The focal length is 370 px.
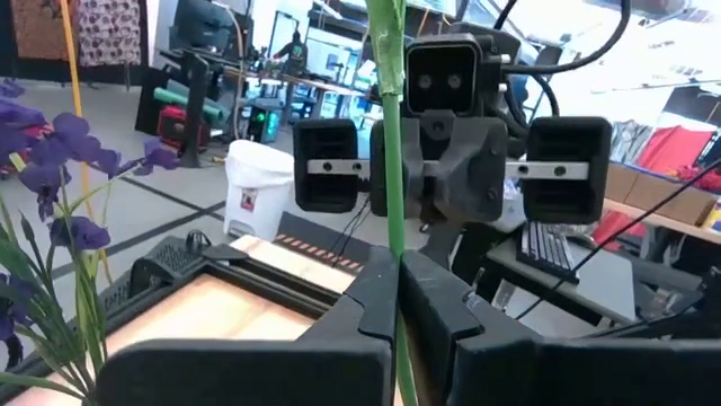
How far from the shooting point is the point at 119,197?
2645 millimetres

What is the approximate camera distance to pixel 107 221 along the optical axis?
2315 millimetres

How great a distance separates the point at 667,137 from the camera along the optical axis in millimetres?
3297

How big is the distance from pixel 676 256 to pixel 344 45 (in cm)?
425.9

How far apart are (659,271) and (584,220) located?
9.090 ft

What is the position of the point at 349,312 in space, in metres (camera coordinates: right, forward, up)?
(-0.002, 0.066, -0.019)

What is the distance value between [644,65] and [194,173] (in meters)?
4.877

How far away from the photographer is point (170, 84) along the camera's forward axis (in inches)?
152.20

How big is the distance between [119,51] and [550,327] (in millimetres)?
5624

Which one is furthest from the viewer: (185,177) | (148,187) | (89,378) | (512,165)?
(185,177)

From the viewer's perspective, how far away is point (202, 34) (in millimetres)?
4096

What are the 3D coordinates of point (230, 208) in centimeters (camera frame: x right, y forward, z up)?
(-87.7, 240.3, -1.0)

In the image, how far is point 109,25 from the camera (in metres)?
4.535

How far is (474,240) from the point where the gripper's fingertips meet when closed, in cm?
93.9

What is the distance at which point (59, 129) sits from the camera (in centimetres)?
20.0

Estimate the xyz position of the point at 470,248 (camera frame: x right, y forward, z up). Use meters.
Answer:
(0.294, 1.002, -0.116)

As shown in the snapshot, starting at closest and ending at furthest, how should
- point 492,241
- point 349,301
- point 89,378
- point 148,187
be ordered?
point 349,301 → point 89,378 → point 492,241 → point 148,187

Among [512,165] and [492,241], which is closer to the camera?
[512,165]

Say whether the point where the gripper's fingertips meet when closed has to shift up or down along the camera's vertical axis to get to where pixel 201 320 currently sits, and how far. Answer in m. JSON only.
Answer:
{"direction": "down", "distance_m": 0.150}

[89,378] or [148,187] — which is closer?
[89,378]

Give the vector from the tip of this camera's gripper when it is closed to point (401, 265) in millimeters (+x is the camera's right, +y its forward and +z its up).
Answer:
(0, -17, 4)

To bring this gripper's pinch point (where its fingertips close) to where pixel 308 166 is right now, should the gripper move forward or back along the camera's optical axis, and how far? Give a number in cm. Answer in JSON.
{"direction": "forward", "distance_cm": 12.5}

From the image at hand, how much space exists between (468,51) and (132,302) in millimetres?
532

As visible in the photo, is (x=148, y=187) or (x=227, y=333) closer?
(x=227, y=333)

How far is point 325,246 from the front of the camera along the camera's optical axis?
259.8 centimetres

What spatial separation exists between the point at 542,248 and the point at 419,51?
93.7cm

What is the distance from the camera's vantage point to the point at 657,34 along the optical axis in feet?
12.613
